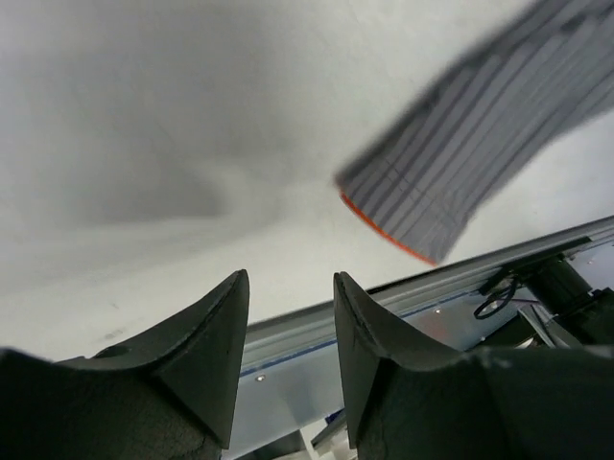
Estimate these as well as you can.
Horizontally, the grey striped underwear at (540, 79) is offset from the gripper to the right.
The grey striped underwear at (540, 79) has a depth from the camera of 7.4in.
